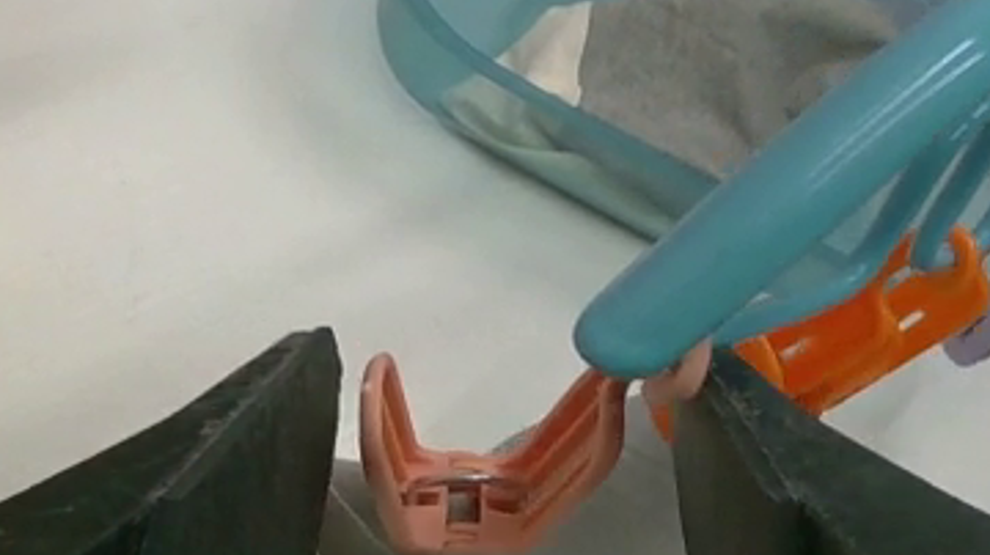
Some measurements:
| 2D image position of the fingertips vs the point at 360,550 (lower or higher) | higher |
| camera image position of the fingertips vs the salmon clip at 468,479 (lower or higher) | higher |
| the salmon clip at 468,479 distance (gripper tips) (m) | 0.018 |
